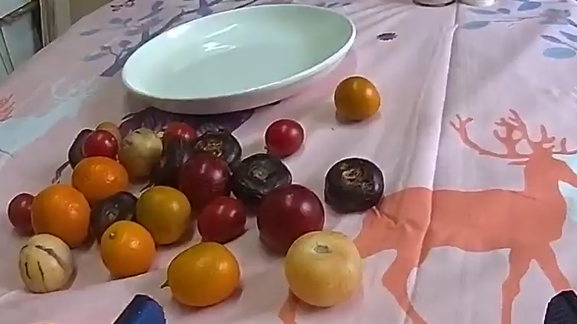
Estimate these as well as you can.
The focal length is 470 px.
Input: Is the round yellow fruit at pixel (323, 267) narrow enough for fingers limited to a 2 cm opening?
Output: no
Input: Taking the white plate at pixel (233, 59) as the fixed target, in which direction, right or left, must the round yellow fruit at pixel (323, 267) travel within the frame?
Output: left
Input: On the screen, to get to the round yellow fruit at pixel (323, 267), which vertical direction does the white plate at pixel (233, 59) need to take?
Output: down
